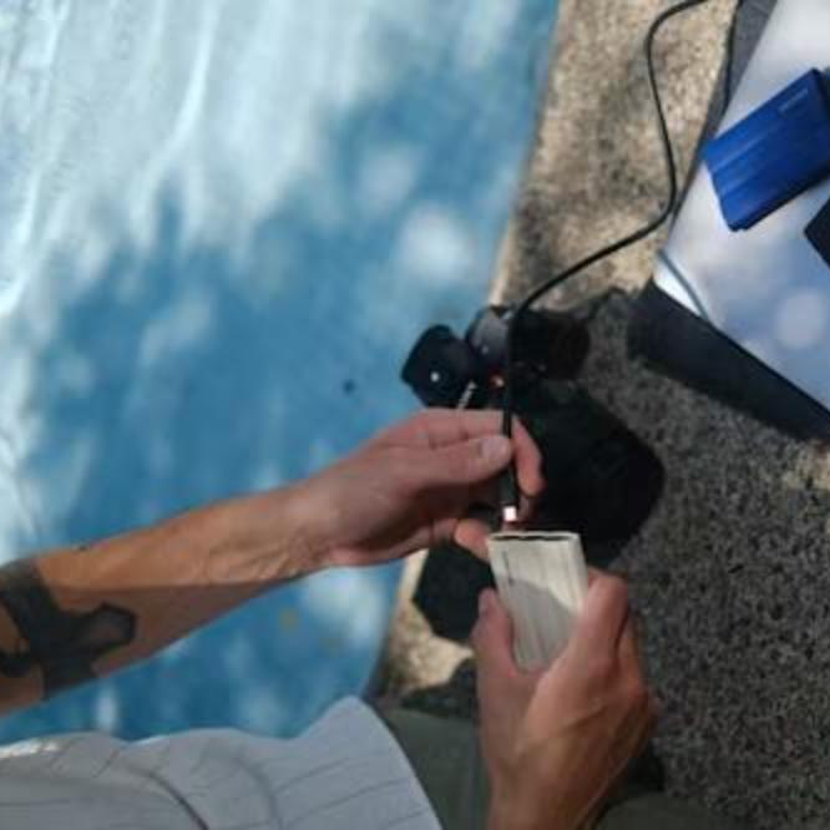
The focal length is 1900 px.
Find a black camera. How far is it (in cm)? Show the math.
Location: (560, 431)
Edges: (467, 633), (510, 309)
Apparent span = √((510 - 467)² + (633 - 309)²) = 327 px
True span ≈ 18.1 cm
Distance from the camera = focal length × true span / apparent span = 1900 × 18.1 / 327 = 105.2 cm
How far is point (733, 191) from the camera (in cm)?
96.9
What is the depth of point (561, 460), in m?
1.00
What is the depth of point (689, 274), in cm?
100.0
